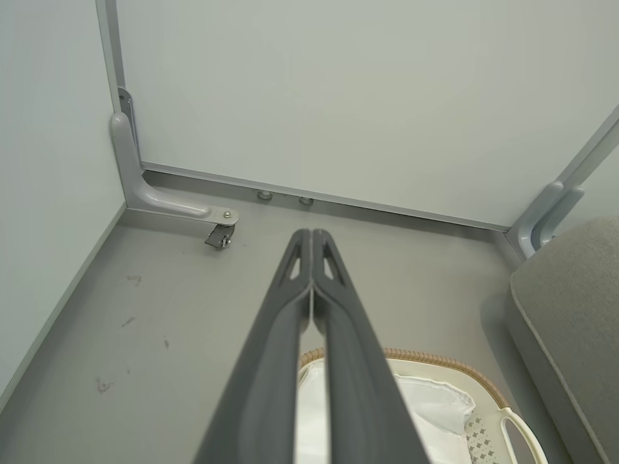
| farther from camera (pixel column 135, row 363 vs pixel column 616, row 202) | pixel column 616, row 202 |
| distant one of pixel column 413, row 301, pixel column 68, row 359 | pixel column 413, row 301 |
| sensor-to-pixel column 499, row 343 distance | 652 mm |
| more distant: pixel column 54, row 396 or pixel column 327, row 203 | pixel column 327, row 203 |
| range pixel column 54, row 396 to pixel column 327, row 203 | 670 mm |
| line length pixel column 499, row 343 to pixel column 616, row 202 | 520 mm |
